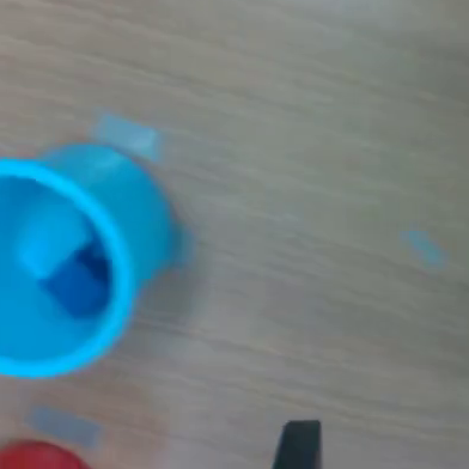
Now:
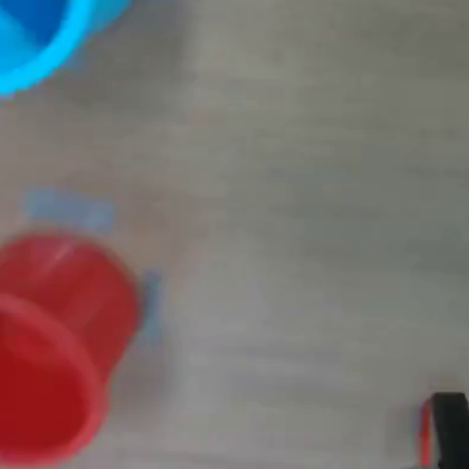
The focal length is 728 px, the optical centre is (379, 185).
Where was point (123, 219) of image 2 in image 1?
[117, 442]
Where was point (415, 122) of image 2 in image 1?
[376, 397]
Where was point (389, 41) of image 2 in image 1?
[361, 333]
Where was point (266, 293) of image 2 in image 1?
out of view
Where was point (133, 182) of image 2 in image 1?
[131, 414]
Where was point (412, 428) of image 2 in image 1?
out of view
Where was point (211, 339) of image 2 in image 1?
out of view
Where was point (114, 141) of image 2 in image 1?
[121, 380]
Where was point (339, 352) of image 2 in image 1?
out of view
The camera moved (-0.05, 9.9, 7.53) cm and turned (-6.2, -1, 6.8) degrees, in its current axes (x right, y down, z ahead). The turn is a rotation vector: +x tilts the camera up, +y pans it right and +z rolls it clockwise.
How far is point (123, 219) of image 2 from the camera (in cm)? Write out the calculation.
Same point in image 1: (117, 442)
Lens distortion: small
With the camera's turn undone = (117, 442) rotated by (6.2, 1, -6.8) degrees = (166, 382)
Shift in y = 382 - 219 = 163 px
Pixels from centre = 382 - 185 = 197 px
Depth = (focal length * move down - pixels from centre * move ahead) / shift = (728 * 9.9 - 197 * 7.53) / 163 = (7207.2 - 1483.41) / 163 = 5723.79 / 163 = 35.1 cm
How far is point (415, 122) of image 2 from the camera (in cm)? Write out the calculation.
Same point in image 1: (376, 397)
Lens distortion: small
With the camera's turn undone = (376, 397) rotated by (6.2, 1, -6.8) degrees = (409, 312)
Shift in y = 312 - 122 = 190 px
Pixels from centre = 312 - 185 = 127 px
Depth = (focal length * move down - pixels from centre * move ahead) / shift = (728 * 9.9 - 127 * 7.53) / 190 = (7207.2 - 956.31) / 190 = 6250.89 / 190 = 32.9 cm
